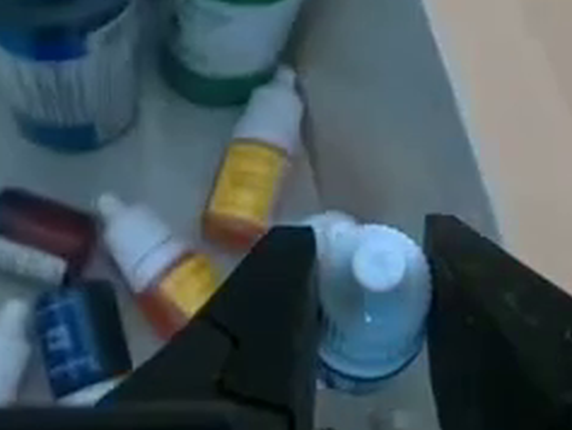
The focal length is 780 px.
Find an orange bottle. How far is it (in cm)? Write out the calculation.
Position in the image: (257, 158)
Edges: (225, 248), (290, 71)
Size in pixels = √((290 - 225)² + (248 - 71)²) = 189 px
Real size ≈ 5.2 cm
Depth = focal length × real size / size in pixels = 780 × 5.2 / 189 = 21.5 cm
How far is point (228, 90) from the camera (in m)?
0.213
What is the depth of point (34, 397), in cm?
18.2
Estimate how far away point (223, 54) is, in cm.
19.3
